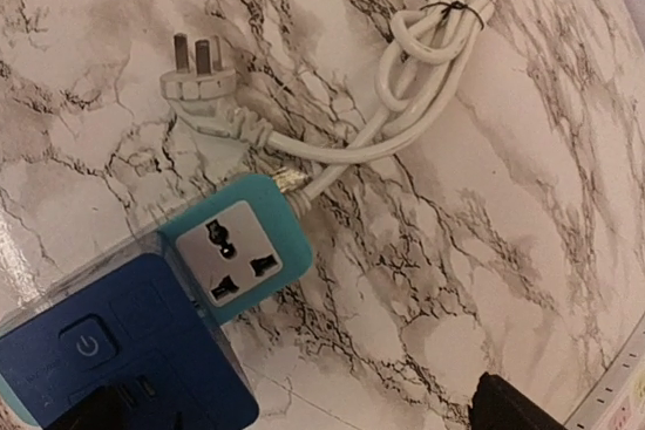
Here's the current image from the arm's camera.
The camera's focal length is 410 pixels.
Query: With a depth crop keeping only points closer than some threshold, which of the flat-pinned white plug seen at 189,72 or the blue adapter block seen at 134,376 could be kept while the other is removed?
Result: the blue adapter block
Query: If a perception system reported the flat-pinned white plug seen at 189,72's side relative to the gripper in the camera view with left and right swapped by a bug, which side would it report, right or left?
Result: right
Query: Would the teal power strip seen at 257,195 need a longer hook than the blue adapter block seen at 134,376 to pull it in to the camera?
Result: yes
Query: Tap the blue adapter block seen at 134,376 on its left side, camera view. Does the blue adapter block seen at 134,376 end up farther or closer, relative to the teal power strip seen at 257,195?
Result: closer
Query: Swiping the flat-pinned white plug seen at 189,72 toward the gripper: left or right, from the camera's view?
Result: right
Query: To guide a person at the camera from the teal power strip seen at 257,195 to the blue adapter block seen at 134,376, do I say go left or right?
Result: left
